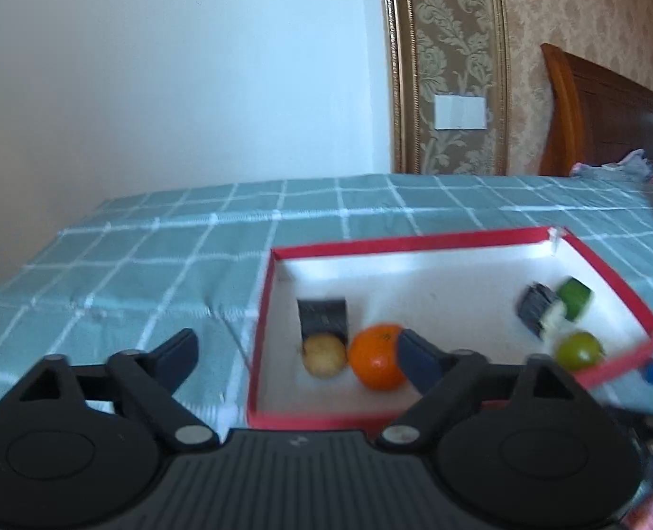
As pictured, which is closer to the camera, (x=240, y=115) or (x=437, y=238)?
(x=437, y=238)

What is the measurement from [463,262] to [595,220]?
30.8 cm

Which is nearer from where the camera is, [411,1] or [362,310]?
[362,310]

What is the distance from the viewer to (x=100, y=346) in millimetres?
247

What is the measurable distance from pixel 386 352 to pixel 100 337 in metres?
0.24

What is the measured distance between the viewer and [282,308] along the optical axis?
290 mm

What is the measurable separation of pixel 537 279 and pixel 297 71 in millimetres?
686

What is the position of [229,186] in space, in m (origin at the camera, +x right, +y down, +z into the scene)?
(-0.171, -0.140, 0.602)

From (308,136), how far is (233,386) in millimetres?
710

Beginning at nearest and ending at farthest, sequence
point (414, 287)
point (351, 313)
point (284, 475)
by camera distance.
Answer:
point (284, 475) → point (351, 313) → point (414, 287)

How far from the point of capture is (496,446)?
0.180 feet

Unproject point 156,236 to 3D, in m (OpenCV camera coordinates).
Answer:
(-0.227, -0.038, 0.436)

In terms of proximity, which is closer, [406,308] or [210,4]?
[406,308]

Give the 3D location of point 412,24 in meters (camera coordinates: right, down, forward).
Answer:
(0.213, -0.550, 0.663)

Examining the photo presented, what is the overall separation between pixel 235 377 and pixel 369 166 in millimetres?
765

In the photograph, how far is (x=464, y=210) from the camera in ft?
1.53

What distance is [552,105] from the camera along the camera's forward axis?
0.95 meters

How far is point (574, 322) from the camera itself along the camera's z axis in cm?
24.8

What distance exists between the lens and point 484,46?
74.3 centimetres

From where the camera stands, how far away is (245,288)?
1.059 feet

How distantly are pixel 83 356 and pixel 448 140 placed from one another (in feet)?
2.90

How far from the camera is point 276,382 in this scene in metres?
0.22

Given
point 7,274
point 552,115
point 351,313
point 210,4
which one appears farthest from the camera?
point 552,115
